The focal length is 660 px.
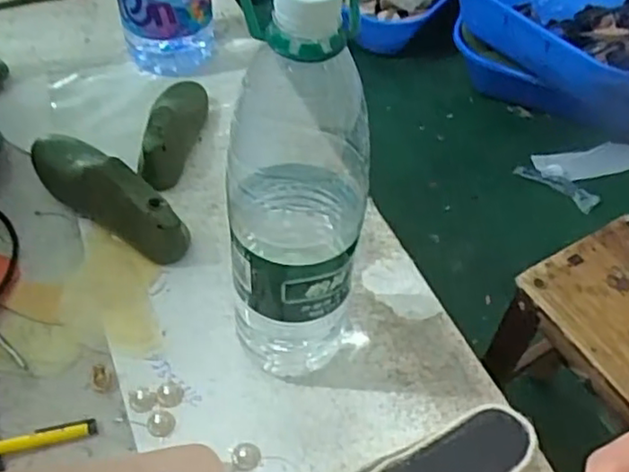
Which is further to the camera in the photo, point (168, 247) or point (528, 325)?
point (528, 325)

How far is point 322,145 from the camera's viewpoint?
44.4 cm

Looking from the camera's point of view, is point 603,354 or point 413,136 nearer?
point 603,354

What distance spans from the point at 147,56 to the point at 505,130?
1050 millimetres

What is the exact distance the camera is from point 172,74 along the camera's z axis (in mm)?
749

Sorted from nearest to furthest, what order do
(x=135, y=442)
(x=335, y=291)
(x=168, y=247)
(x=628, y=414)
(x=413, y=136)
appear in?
(x=335, y=291) → (x=135, y=442) → (x=168, y=247) → (x=628, y=414) → (x=413, y=136)

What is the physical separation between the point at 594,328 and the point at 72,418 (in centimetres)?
59.1

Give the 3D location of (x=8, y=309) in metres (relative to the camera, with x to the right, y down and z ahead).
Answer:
(-0.257, 0.061, 0.561)

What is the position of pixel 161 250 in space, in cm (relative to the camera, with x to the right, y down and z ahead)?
(-13.4, 1.3, 58.2)

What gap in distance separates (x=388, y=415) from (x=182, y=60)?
18.03 inches

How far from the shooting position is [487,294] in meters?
1.30

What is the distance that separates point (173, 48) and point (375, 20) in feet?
3.13

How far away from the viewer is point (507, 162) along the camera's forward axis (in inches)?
59.66

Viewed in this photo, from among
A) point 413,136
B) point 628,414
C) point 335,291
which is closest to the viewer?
point 335,291

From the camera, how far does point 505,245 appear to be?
4.573ft

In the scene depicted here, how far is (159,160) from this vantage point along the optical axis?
2.040ft

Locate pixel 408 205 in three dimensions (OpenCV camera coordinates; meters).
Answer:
(0.208, -0.068, 1.448)

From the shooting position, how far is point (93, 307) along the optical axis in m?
0.56

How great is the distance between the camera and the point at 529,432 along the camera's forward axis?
0.45 metres

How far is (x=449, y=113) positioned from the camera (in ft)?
5.22

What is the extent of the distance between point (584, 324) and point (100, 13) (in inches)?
27.70

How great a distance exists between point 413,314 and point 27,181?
1.277 feet

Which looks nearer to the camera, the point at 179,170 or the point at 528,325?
the point at 179,170
